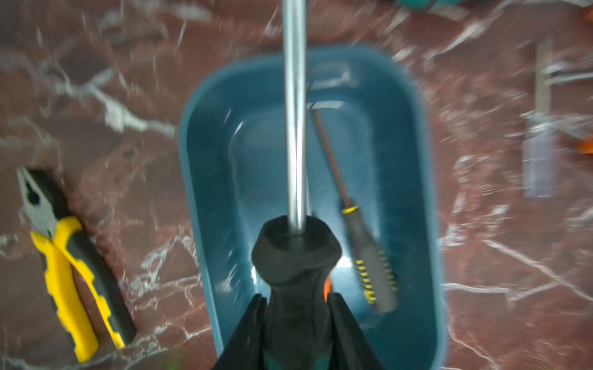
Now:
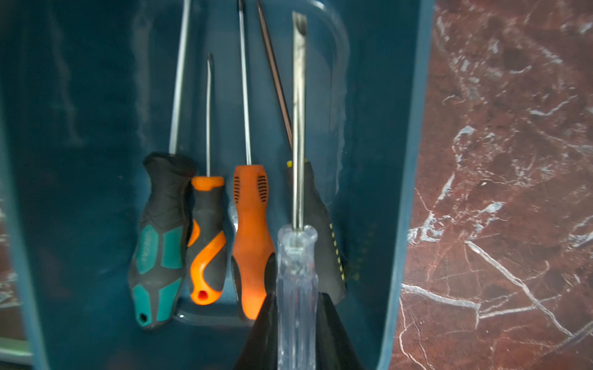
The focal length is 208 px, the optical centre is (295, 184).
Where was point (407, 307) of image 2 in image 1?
[450, 302]
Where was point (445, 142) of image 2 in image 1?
[449, 170]
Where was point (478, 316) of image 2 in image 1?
[509, 299]
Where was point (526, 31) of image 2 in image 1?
[488, 83]
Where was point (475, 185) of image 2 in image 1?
[480, 197]
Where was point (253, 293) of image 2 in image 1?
hidden
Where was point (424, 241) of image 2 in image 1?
[450, 247]
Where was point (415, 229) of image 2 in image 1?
[441, 239]
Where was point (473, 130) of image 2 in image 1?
[468, 158]
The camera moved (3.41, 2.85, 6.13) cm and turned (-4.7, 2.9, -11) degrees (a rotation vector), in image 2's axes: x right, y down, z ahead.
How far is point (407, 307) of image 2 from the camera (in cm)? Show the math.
In image 1: (450, 302)
Lens distortion: small, but non-square pixels can throw off triangulation
Estimated depth ~ 17.5 cm
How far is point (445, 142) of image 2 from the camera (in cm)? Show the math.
In image 1: (449, 170)
Lens distortion: small
With the camera's turn undone = (449, 170) rotated by (4.7, -2.9, 11) degrees = (435, 181)
Shift in y = 181 - 142 = 39 px
Pixels from centre = 181 - 184 = -3 px
Depth = (focal length * move down - pixels from centre * move ahead) / shift = (208 * 2.85 - (-3) * 6.13) / 39 = (592.8 - (-18.39)) / 39 = 611.19 / 39 = 15.7 cm
